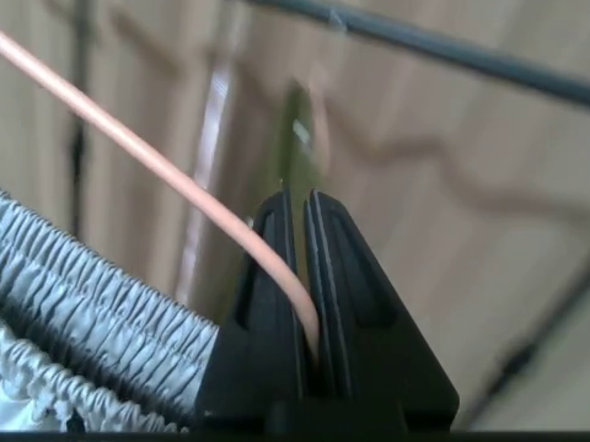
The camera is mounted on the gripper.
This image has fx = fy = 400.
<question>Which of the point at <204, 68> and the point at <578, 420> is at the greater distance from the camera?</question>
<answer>The point at <578, 420>.</answer>
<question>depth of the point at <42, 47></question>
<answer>667mm.</answer>
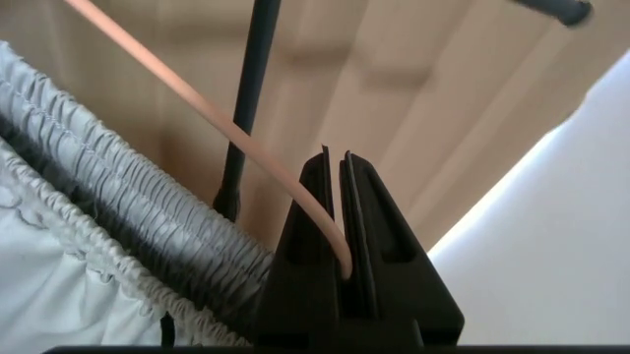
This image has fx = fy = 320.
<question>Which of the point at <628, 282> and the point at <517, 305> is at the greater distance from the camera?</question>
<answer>The point at <517, 305>.</answer>
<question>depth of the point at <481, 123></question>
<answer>701mm.</answer>
